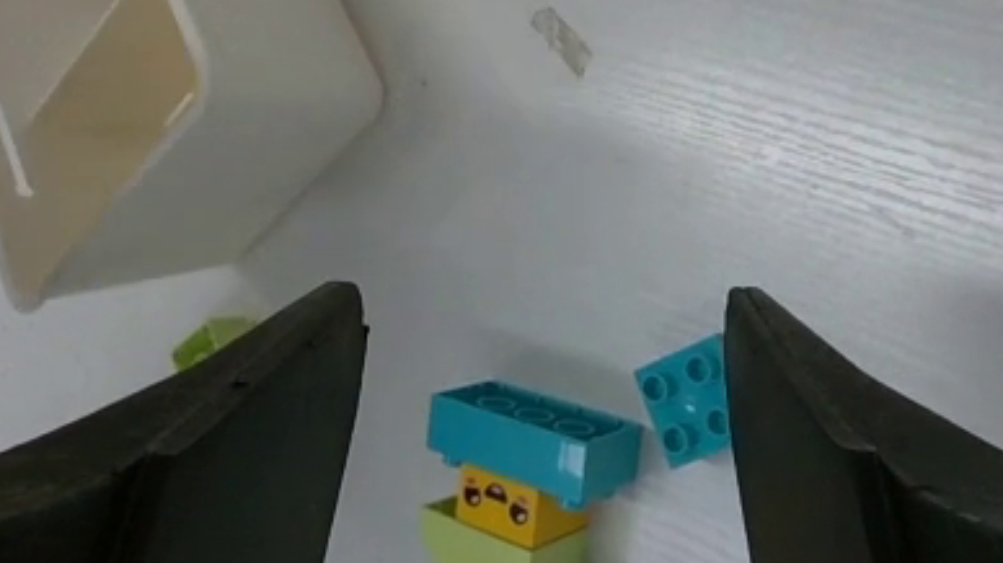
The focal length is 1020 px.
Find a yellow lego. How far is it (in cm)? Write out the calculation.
Location: (513, 510)
Opposite edges: (457, 489), (570, 534)
Size in pixels = √((570 - 457)² + (534 - 489)²) = 122 px
Real size ≈ 3.9 cm
Depth = focal length · real size / size in pixels = 1020 · 3.9 / 122 = 32.6 cm
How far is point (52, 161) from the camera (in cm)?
41.7
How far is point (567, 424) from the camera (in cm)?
32.1
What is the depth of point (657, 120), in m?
0.330
